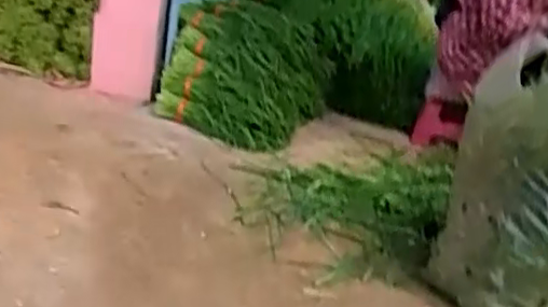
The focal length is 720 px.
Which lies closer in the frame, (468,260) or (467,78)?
(468,260)

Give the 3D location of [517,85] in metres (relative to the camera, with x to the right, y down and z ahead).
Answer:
(0.539, -0.149, 1.755)

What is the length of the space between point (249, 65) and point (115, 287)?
1552 mm

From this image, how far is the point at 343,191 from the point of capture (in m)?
2.31

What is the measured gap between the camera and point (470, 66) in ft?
9.14

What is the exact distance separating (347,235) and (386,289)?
1.076ft

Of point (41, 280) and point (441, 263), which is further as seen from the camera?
point (441, 263)

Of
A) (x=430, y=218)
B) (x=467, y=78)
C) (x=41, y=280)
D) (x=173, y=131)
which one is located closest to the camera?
(x=41, y=280)

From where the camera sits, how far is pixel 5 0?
249.4 cm

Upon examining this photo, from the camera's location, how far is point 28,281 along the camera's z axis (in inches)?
52.62

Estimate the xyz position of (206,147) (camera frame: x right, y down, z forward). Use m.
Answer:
(-0.235, -0.022, 2.490)

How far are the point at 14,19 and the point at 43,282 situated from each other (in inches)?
59.45

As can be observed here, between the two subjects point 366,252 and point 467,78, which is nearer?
point 366,252

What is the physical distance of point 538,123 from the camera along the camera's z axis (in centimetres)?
163.7

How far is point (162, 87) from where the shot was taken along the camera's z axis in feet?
9.07

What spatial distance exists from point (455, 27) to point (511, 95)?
1122 millimetres

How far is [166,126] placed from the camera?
259.2cm

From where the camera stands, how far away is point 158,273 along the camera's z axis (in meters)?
1.52

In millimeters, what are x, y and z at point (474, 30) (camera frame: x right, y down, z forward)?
(691, -427, 2733)

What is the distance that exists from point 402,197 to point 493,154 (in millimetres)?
567

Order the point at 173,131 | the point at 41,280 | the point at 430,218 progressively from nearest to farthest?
1. the point at 41,280
2. the point at 430,218
3. the point at 173,131

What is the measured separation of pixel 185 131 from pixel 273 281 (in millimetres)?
1042

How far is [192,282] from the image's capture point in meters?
1.52
